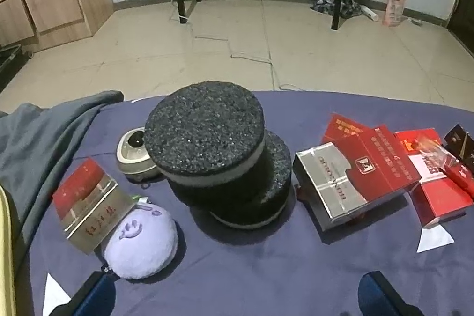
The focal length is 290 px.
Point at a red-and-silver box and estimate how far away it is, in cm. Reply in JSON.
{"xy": [88, 206], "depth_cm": 18.8}
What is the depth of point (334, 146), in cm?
20.2
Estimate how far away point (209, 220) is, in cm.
23.1
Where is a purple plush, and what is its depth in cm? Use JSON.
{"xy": [142, 241], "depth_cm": 19.7}
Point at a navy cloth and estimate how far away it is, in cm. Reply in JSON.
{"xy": [262, 304], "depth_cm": 19.6}
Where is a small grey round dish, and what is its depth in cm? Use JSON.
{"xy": [133, 155], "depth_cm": 23.4}
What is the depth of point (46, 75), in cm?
123.5
